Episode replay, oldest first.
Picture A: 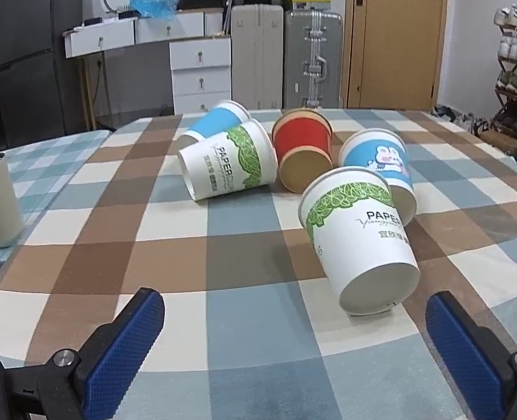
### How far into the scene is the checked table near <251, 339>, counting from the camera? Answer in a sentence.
The range from the camera to the checked table near <251, 339> is 20.4cm.

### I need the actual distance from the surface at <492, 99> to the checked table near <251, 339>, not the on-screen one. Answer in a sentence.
The surface at <492, 99> and the checked table near <251, 339> sit about 293.5cm from each other.

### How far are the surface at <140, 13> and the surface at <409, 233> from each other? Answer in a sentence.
The straight-line distance between the surface at <140, 13> and the surface at <409, 233> is 222.4cm.

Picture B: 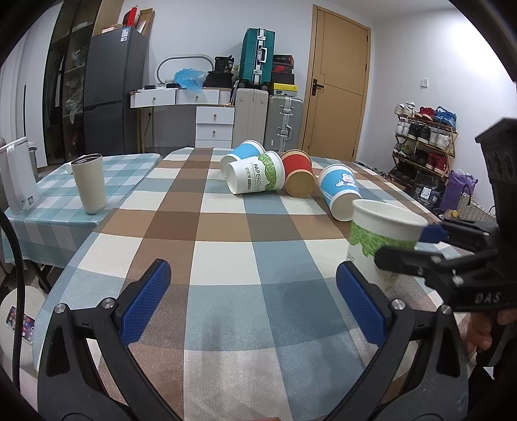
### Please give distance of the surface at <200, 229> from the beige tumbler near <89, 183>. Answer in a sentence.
A string stretched from the surface at <200, 229> to the beige tumbler near <89, 183> would measure 39.7cm.

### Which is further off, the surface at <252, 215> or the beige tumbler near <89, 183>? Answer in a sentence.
Of the surface at <252, 215> and the beige tumbler near <89, 183>, the one with the larger depth is the beige tumbler near <89, 183>.

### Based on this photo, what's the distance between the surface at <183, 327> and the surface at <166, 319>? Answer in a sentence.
The real-world distance between the surface at <183, 327> and the surface at <166, 319> is approximately 1.7cm.

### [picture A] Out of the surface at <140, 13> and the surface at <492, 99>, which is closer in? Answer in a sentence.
Of the surface at <140, 13> and the surface at <492, 99>, the camera is closer to the surface at <140, 13>.

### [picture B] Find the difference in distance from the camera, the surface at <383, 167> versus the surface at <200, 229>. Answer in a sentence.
How much farther the surface at <383, 167> is than the surface at <200, 229> from the camera: 221.9cm.

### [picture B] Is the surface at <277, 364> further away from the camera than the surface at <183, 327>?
No

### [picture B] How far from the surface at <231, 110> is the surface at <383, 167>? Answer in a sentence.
The Euclidean distance from the surface at <383, 167> to the surface at <231, 110> measures 229.3cm.

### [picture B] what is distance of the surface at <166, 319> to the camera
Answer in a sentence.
Looking through the camera, the surface at <166, 319> is about 14.3cm away.

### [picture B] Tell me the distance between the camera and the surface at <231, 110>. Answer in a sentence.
Along the camera's viewing axis, the surface at <231, 110> is 194.1cm out.

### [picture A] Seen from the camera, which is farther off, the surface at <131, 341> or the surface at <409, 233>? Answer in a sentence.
Of the surface at <131, 341> and the surface at <409, 233>, the more remote from the camera is the surface at <409, 233>.

